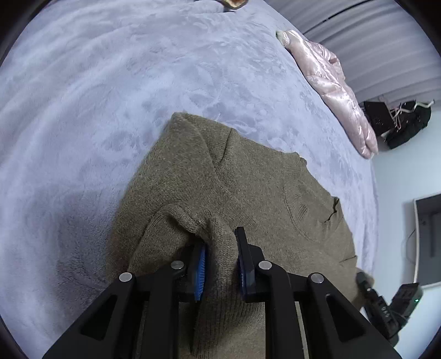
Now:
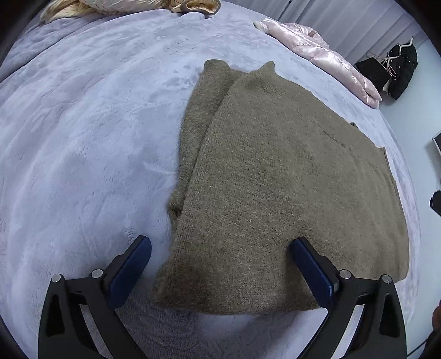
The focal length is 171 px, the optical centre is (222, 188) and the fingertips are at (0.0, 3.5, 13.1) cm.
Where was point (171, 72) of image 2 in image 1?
[120, 115]
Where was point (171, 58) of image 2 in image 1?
[132, 82]
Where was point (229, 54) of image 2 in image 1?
[221, 81]
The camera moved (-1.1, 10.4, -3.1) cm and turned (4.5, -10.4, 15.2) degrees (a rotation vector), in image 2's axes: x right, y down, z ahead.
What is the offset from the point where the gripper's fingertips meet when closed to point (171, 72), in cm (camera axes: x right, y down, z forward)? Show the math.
Match in image 1: (120, 115)
Lens distortion: too large to triangulate
Depth ≈ 15.2 cm
Right of the camera ≈ -5.7 cm
Down from the camera ≈ -13.0 cm
Offset = (right, down, depth) - fingertips = (-5.7, -13.0, 15.2) - (0.0, 3.5, 13.1) = (-5.7, -16.5, 2.1) cm
Would closing now pinch that exact spot? no
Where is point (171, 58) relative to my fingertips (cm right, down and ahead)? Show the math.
Match in image 1: (132, 82)
Lens distortion: too large to triangulate
Depth ≈ 16.0 cm
Right of the camera ≈ -6.4 cm
Down from the camera ≈ -16.2 cm
Offset = (right, down, depth) - fingertips = (-6.4, -16.2, 16.0) - (0.0, 3.5, 13.1) = (-6.4, -19.7, 2.9) cm
Would closing now pinch that exact spot? no
